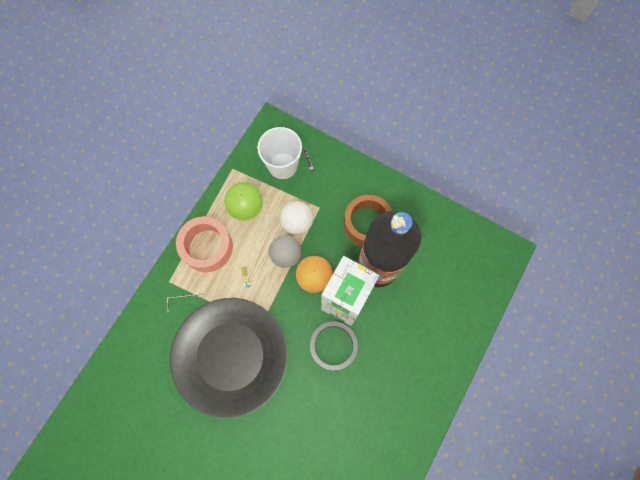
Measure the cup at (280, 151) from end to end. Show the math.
True span ≈ 10.5 cm
Opposite edges: (280, 127), (280, 178)
Span in the image = 178 - 127 = 51 px
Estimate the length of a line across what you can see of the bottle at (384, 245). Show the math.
True span ≈ 8.5 cm
Opposite edges: (367, 232), (407, 263)
Span in the image = √((407 - 367)² + (263 - 232)²) = 51 px
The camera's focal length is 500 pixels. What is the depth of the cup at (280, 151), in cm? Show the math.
Depth = focal length · true span / span in the image = 500 · 10.5 / 51 = 102.9 cm
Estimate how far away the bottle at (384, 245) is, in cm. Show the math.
Depth = focal length · true span / span in the image = 500 · 8.5 / 51 = 83.3 cm
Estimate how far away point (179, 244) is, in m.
1.002
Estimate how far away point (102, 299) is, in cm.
163.3
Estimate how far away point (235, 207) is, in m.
1.003
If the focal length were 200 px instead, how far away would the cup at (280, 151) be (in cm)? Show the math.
Depth = focal length · true span / span in the image = 200 · 10.5 / 51 = 41.2 cm
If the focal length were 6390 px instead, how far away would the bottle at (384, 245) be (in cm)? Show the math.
Depth = focal length · true span / span in the image = 6390 · 8.5 / 51 = 1065.0 cm
